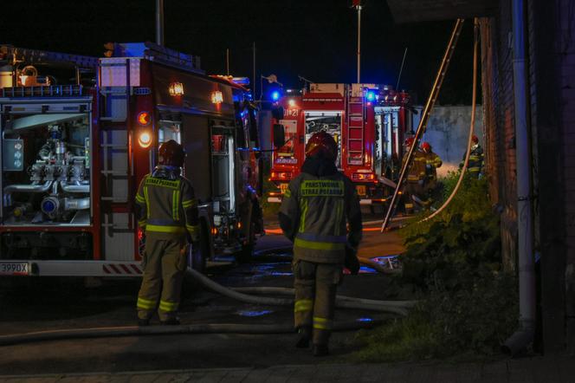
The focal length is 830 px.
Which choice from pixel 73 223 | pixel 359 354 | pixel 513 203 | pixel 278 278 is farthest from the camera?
pixel 278 278

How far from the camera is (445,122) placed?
23.9 m

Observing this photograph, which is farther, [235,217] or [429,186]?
[429,186]

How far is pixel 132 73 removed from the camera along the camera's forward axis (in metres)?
8.35

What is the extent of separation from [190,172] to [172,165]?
74.5 inches

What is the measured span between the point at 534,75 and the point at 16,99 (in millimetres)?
5333

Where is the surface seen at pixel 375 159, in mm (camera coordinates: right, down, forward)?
(2019, -726, 19109)

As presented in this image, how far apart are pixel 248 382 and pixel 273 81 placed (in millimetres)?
8124

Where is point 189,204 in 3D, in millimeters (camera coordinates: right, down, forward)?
(-879, 120, 7441)

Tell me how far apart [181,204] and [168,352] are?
1.51 m

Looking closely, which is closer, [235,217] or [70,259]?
[70,259]

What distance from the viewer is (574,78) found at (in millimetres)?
5496

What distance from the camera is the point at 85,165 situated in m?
8.80

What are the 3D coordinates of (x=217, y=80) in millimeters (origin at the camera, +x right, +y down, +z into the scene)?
(-880, -1405, 10500)

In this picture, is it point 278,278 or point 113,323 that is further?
point 278,278

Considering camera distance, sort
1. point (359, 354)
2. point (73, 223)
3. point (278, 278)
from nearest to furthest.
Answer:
point (359, 354), point (73, 223), point (278, 278)

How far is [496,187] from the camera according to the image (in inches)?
381

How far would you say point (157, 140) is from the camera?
27.7 ft

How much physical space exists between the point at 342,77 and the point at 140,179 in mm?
24841

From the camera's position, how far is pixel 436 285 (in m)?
7.05

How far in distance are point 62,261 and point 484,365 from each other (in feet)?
15.3

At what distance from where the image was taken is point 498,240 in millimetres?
8250

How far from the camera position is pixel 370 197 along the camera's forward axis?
18688 millimetres
